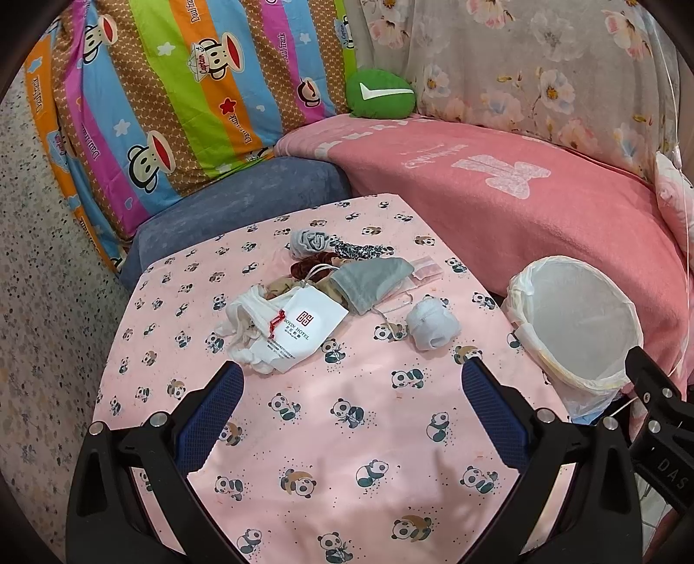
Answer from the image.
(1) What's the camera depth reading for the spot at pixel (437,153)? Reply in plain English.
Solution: Close to 66.0 centimeters.
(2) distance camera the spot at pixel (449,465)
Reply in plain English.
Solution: It's about 19.7 centimeters away.
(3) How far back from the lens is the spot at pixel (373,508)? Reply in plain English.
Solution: Looks like 17.8 centimeters.
